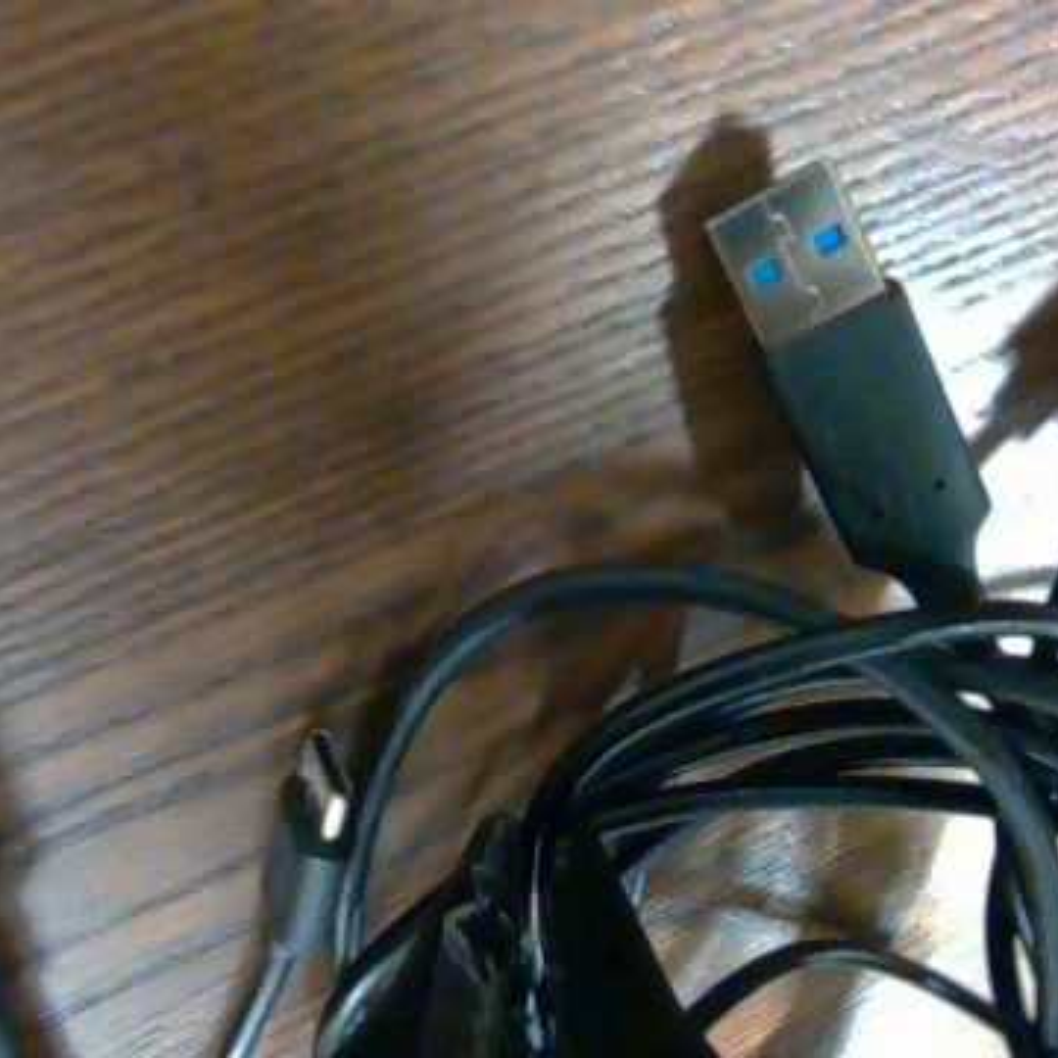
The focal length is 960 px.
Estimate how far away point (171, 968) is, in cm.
10.3
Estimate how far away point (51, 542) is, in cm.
8.1
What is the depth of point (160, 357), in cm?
7.8
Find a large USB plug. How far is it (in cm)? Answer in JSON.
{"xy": [853, 371], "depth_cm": 9.4}
